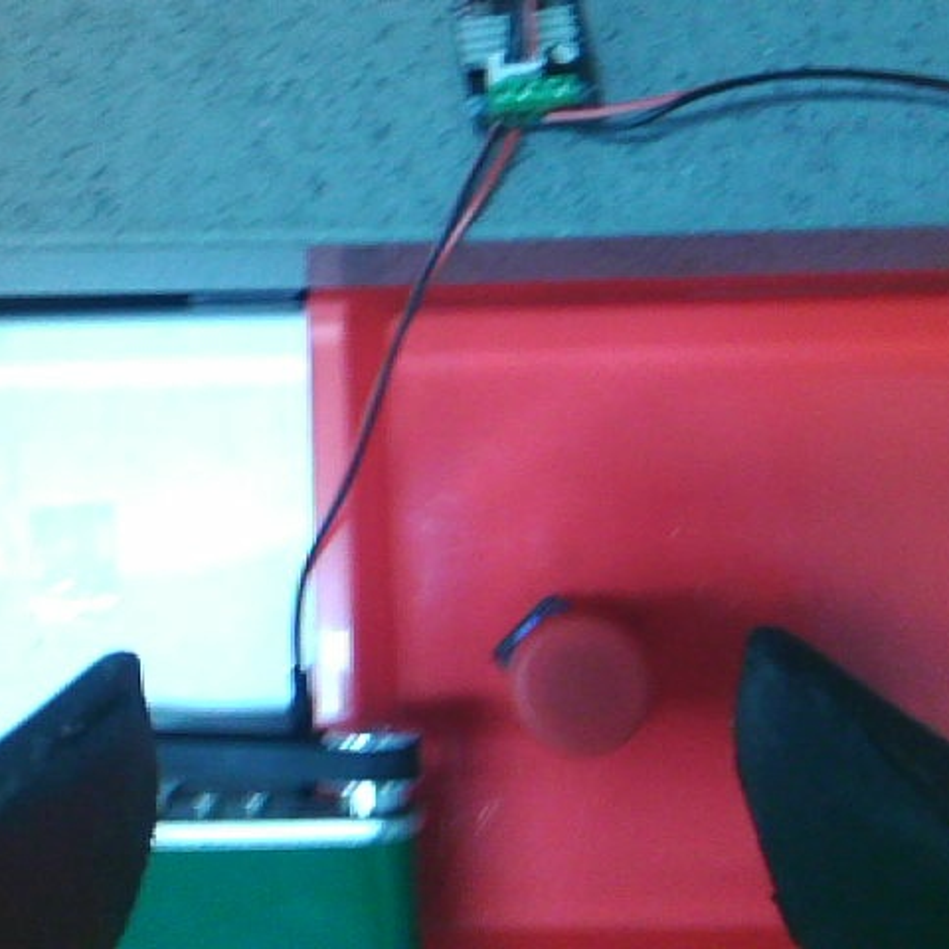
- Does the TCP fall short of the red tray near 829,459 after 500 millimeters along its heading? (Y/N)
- N
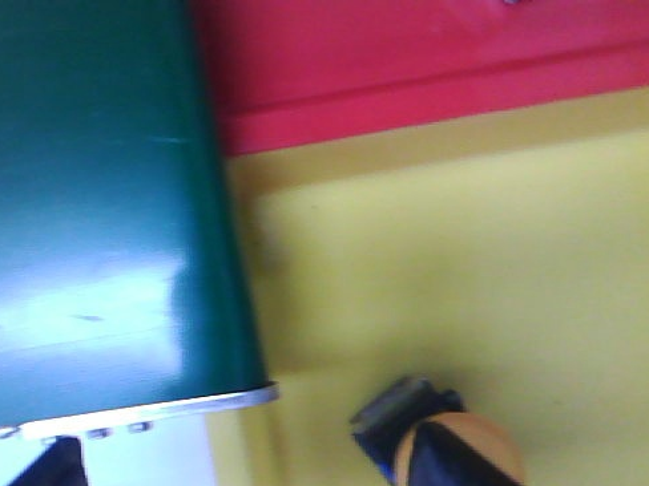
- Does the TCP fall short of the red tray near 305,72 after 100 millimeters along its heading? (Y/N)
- Y
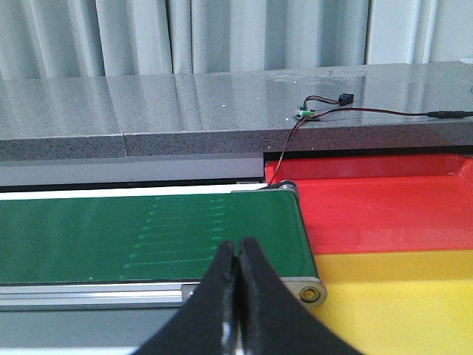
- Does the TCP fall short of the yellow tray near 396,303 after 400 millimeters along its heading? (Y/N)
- N
